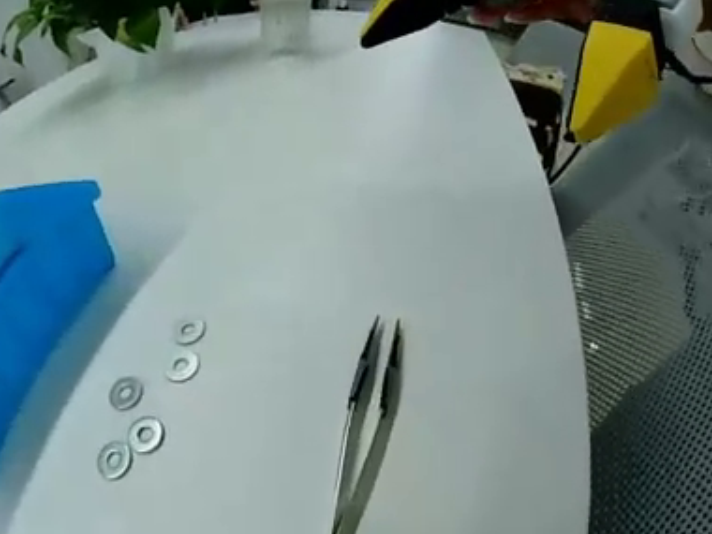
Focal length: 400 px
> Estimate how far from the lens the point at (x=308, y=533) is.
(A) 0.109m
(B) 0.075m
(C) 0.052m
A
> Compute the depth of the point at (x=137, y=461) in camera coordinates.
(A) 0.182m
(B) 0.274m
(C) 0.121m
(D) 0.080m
C
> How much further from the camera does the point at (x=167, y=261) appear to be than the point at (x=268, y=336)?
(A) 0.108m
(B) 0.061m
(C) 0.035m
C
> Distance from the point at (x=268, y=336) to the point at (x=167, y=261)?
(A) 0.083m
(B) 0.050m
A
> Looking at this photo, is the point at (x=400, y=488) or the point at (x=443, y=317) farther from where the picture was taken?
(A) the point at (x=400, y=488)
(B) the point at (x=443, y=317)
B
